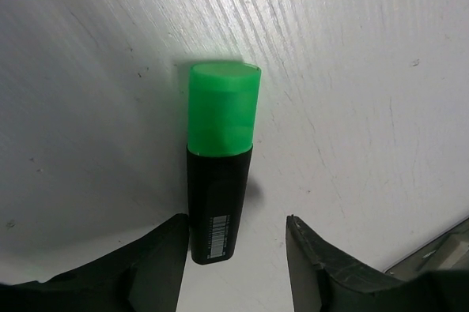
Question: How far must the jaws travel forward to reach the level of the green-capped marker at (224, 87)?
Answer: ~1.0 cm.

